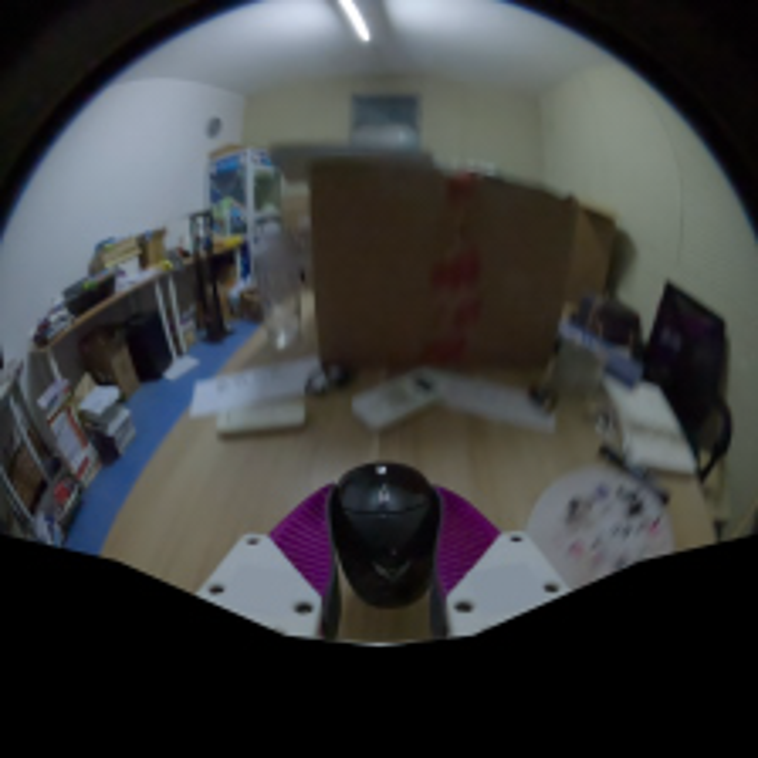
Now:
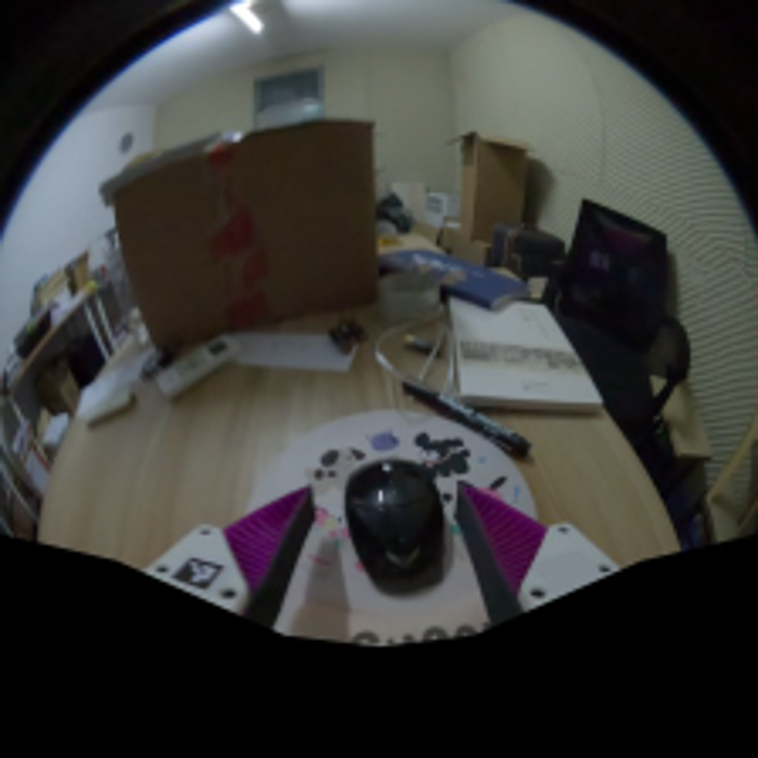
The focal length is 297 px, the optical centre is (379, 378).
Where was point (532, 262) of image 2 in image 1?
[613, 331]
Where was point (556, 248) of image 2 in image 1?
[633, 320]
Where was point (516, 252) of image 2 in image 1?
[599, 319]
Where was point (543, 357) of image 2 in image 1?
[668, 432]
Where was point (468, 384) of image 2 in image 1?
[638, 452]
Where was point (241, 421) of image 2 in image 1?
[483, 468]
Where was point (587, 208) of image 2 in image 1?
[669, 291]
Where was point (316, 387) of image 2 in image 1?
[538, 443]
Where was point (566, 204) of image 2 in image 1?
[645, 278]
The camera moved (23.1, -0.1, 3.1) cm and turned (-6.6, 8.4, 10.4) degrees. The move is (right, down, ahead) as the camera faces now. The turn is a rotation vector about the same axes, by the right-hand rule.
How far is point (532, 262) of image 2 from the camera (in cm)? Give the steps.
Same point in image 1: (613, 331)
Lens distortion: too large to triangulate
Depth: about 146.7 cm
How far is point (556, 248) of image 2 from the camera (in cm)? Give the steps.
Same point in image 1: (633, 320)
Lens distortion: too large to triangulate
Depth: about 139.1 cm
